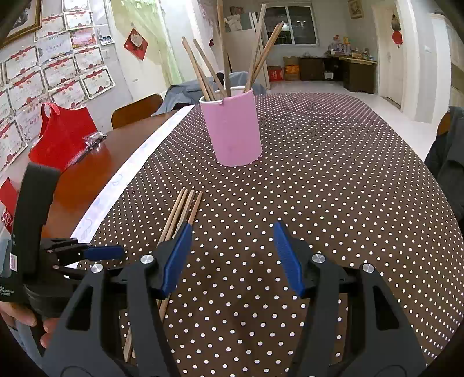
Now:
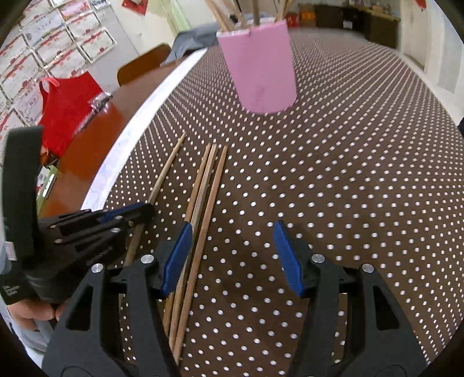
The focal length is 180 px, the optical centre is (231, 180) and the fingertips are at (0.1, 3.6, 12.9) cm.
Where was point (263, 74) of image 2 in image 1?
[232, 135]
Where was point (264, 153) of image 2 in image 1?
[229, 197]
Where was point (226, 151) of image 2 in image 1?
[201, 195]
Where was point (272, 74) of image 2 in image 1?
[239, 135]
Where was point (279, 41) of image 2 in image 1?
[246, 108]
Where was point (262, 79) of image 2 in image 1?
[232, 140]
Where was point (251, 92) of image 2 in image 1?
[224, 149]
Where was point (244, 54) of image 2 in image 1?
[219, 119]
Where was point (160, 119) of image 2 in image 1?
[149, 166]
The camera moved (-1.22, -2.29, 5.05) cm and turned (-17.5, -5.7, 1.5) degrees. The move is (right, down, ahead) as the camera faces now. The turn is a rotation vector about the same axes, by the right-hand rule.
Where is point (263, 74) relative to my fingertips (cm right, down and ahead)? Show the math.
Match in image 1: (232, 135)
Lens distortion: too large to triangulate
Estimated depth ≈ 17.0 cm
Right of the camera ≈ 3.4 cm
Down from the camera ≈ -11.6 cm
Offset = (right, down, depth) − fingertips = (3.4, -11.6, 17.0) − (0.1, 3.6, 12.9) = (3.3, -15.2, 4.1) cm
Would the fingertips close on that exact spot? no
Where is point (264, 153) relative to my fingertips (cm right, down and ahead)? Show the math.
Match in image 1: (229, 197)
Lens distortion: small
With the camera's turn undone = (229, 197) rotated by (17.5, 5.7, -1.5) degrees = (247, 141)
Shift in x = 247 − 264 = -17 px
Pixels from centre = 247 − 231 = 16 px
Depth = (focal length × move right − pixels from centre × move ahead) / shift = (180 × (-1.22) − 16 × 5.05) / (-17) = (-219.6 − 80.8) / (-17) = -300.4 / (-17) = 17.7 cm
Right of the camera = (x − centre x) × depth / focal length = (264 − 231) × 17.7 / 180 = 3.2 cm
Down from the camera = (y − centre y) × depth / focal length = (153 − 180) × 17.7 / 180 = -2.7 cm
Offset = (right, down, depth) − fingertips = (3.2, -2.7, 17.7) − (0.1, 3.6, 12.9) = (3.1, -6.3, 4.8) cm
Would the fingertips close on that exact spot? no
